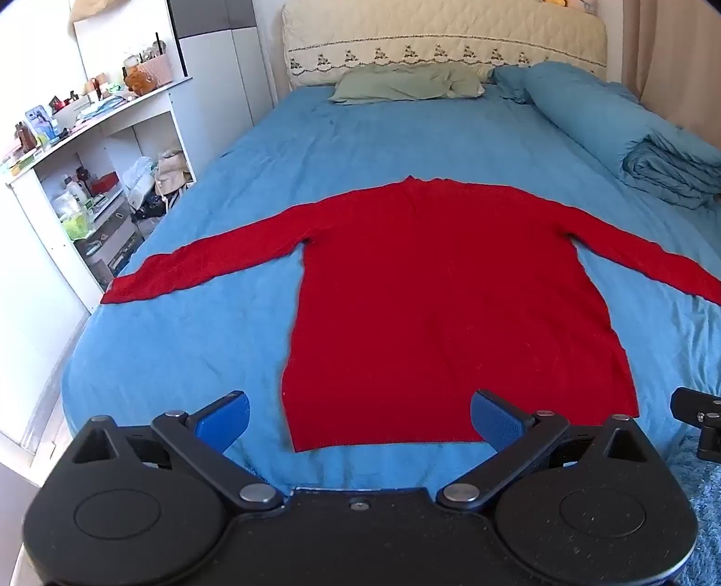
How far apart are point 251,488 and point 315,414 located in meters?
0.297

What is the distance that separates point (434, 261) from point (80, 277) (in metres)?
1.217

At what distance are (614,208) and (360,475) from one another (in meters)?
0.740

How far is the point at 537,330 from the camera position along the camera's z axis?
38.7 centimetres

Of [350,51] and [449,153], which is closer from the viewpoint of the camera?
[449,153]

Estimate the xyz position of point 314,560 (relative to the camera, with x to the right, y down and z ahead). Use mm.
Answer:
(-7, 42, 42)

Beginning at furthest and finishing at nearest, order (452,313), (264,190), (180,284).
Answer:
1. (264,190)
2. (180,284)
3. (452,313)

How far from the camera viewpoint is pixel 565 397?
0.321 metres

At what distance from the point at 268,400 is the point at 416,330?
0.193m

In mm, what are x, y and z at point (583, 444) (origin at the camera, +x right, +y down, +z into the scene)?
(64, 42, 76)

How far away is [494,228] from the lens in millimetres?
557

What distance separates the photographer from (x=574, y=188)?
0.666 metres

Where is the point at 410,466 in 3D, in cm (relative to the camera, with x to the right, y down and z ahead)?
(4.8, 16.4, 29.6)

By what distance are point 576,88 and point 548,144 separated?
0.296 meters

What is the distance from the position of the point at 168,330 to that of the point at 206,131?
98.6 cm

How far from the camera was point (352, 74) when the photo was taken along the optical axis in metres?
1.383

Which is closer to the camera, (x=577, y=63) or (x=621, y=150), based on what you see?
(x=621, y=150)

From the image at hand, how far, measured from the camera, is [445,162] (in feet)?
2.597

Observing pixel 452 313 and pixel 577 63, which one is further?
pixel 577 63

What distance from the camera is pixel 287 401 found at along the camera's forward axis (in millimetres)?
356

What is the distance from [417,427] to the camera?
0.323 metres

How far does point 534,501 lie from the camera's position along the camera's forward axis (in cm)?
5.2

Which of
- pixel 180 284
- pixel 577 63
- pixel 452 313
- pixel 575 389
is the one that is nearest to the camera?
pixel 575 389
